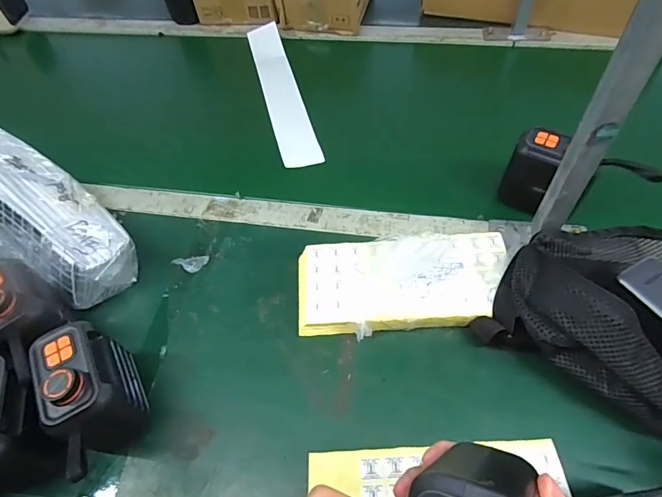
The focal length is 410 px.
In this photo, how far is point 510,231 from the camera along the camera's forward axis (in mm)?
479

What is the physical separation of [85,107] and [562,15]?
1.07m

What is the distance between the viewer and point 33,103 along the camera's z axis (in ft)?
3.32

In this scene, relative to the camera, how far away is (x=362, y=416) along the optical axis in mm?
382

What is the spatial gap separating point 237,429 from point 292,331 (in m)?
0.10

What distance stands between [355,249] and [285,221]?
11.3 centimetres

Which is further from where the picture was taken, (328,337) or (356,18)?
(356,18)

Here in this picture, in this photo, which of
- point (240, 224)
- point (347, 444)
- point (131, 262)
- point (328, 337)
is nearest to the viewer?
point (347, 444)

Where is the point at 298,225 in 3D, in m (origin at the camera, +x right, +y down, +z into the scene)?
(-0.041, -0.029, 0.514)

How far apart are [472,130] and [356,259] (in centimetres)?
50.5

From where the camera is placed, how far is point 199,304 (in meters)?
0.46

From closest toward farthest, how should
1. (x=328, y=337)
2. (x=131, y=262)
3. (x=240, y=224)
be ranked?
(x=328, y=337)
(x=131, y=262)
(x=240, y=224)

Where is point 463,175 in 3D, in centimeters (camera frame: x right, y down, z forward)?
(26.7, -14.6, 83.6)

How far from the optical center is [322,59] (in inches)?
31.65

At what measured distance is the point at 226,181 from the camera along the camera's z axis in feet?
3.58

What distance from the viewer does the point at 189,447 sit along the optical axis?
1.226ft

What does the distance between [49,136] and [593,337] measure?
4.205ft

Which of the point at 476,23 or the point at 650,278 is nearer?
the point at 650,278

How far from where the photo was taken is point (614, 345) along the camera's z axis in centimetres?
32.8

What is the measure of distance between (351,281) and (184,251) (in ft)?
0.70

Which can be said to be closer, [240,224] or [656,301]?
[656,301]

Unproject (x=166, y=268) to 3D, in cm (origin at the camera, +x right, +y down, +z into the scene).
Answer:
(-19.3, 2.3, 48.7)

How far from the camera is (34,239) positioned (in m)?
0.45
